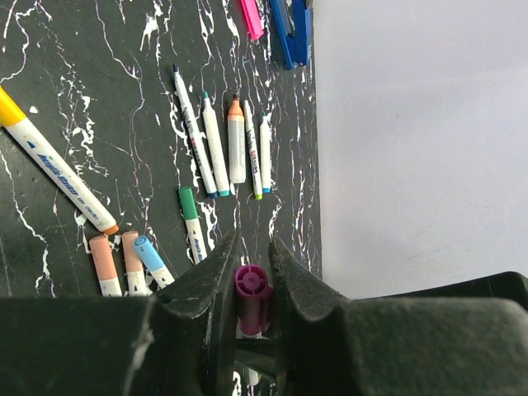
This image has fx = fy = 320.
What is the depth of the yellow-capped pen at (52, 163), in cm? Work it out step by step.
Physical size ~ 1.3 cm
Edge pixels: (44, 171), (61, 156)
Apparent size = sqrt((61 - 44)**2 + (171 - 156)**2) = 23 px
Depth = focal length * physical size / apparent size = 320 * 1.3 / 23 = 18.1 cm
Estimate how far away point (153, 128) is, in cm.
27.7
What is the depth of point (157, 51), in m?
0.28
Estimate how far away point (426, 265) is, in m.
0.67
